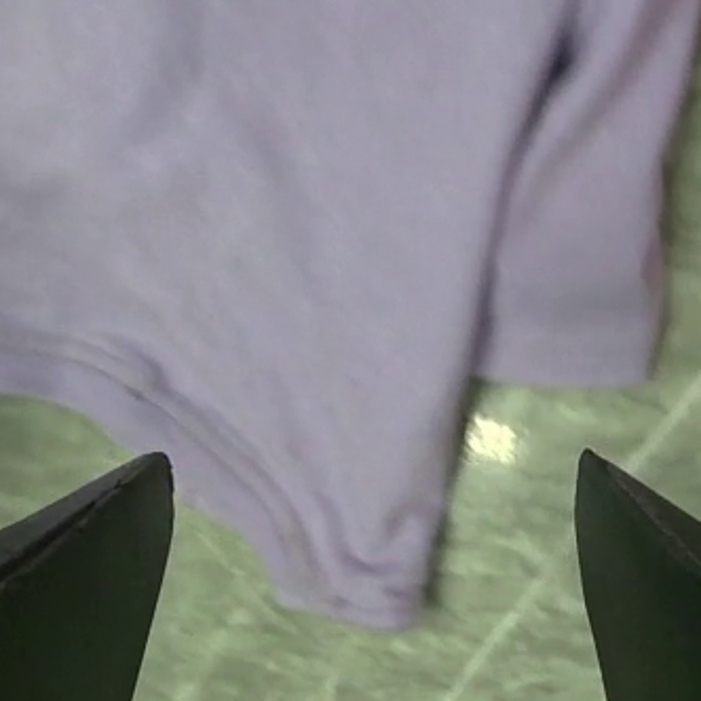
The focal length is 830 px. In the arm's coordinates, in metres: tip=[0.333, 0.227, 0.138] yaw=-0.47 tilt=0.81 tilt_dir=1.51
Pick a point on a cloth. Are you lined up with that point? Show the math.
Cloth: at (243, 161)
Where the gripper would land, going straight down: (531, 383)
Offset right in the picture ≈ -0.088 m
Offset up in the picture ≈ 0.067 m
Picture right, in the arm's axes = (cos(yaw), sin(yaw)) = (cos(-0.47), sin(-0.47)) = (0.892, -0.453)
Picture up, in the arm's axes = (-sin(yaw), cos(yaw)) = (0.453, 0.892)
Move = offset right × picture right + offset up × picture up = -0.088 × (0.892, -0.453) + 0.067 × (0.453, 0.892) = (-0.048, 0.100) m
Target = tip + move = (0.333, 0.227) + (-0.048, 0.100) = (0.285, 0.327) m
Length of the move = √((-0.048)² + 0.100²) = 0.111 m
Lined up (within 0.02 m)? 0.111 ≥ 0.02, so no
